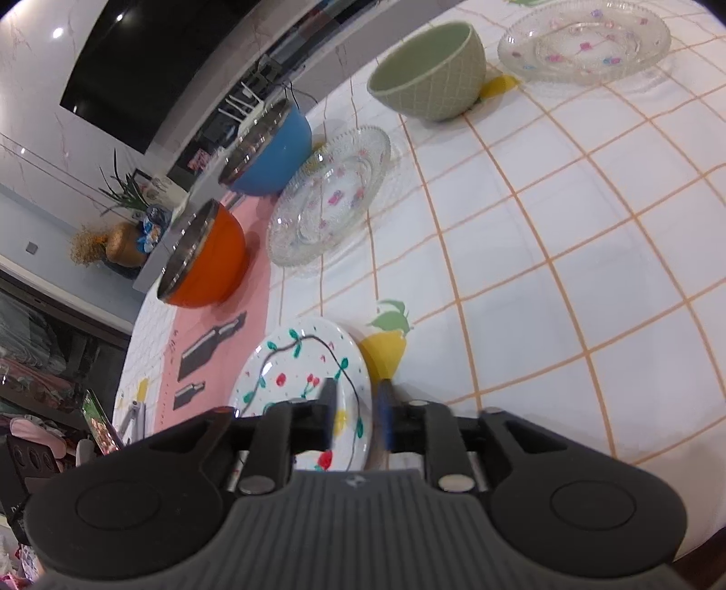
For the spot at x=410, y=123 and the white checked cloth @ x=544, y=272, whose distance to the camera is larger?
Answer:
spot at x=410, y=123
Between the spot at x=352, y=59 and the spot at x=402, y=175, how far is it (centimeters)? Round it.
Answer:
131
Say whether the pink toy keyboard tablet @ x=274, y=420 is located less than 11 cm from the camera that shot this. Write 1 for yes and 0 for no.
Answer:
Can't see any pink toy keyboard tablet.
